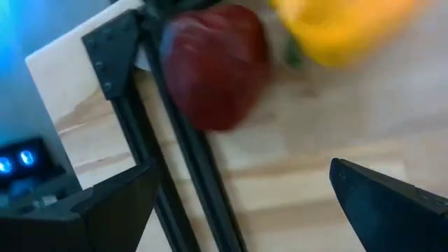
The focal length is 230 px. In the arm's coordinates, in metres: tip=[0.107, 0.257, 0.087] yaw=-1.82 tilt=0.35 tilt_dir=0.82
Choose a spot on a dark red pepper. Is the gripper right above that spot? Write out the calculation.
Dark red pepper: at (213, 66)
Going straight down, the gripper lands at: (271, 130)
Offset right in the picture ≈ -0.028 m
Offset up in the picture ≈ 0.051 m
Picture right, in the arm's axes = (cos(yaw), sin(yaw)) = (cos(-1.82), sin(-1.82)) = (-0.247, -0.969)
Picture up, in the arm's axes = (-sin(yaw), cos(yaw)) = (0.969, -0.247)
Move = offset right × picture right + offset up × picture up = -0.028 × (-0.247, -0.969) + 0.051 × (0.969, -0.247) = (0.056, 0.015) m
New position = tip + move = (0.107, 0.257) + (0.056, 0.015) = (0.163, 0.272) m
Length of the move = √(0.056² + 0.015²) = 0.058 m
Lined up (within 0.02 m)? 0.058 ≥ 0.02, so no
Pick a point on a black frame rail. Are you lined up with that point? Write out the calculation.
Black frame rail: at (193, 154)
Going straight down, the gripper lands at: (271, 130)
Offset right in the picture ≈ -0.069 m
Offset up in the picture ≈ -0.023 m
Picture right, in the arm's axes = (cos(yaw), sin(yaw)) = (cos(-1.82), sin(-1.82)) = (-0.247, -0.969)
Picture up, in the arm's axes = (-sin(yaw), cos(yaw)) = (0.969, -0.247)
Move = offset right × picture right + offset up × picture up = -0.069 × (-0.247, -0.969) + (-0.023) × (0.969, -0.247) = (-0.005, 0.073) m
New position = tip + move = (0.107, 0.257) + (-0.005, 0.073) = (0.102, 0.330) m
Length of the move = √((-0.005)² + 0.073²) = 0.073 m
Lined up (within 0.02 m)? 0.073 ≥ 0.02, so no
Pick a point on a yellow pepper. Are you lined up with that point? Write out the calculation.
Yellow pepper: at (342, 28)
Going straight down, the gripper lands at: (271, 130)
Offset right in the picture ≈ 0.042 m
Offset up in the picture ≈ 0.067 m
Picture right, in the arm's axes = (cos(yaw), sin(yaw)) = (cos(-1.82), sin(-1.82)) = (-0.247, -0.969)
Picture up, in the arm's axes = (-sin(yaw), cos(yaw)) = (0.969, -0.247)
Move = offset right × picture right + offset up × picture up = 0.042 × (-0.247, -0.969) + 0.067 × (0.969, -0.247) = (0.055, -0.057) m
New position = tip + move = (0.107, 0.257) + (0.055, -0.057) = (0.162, 0.200) m
Length of the move = √(0.055² + (-0.057)²) = 0.079 m
Lined up (within 0.02 m)? 0.079 ≥ 0.02, so no
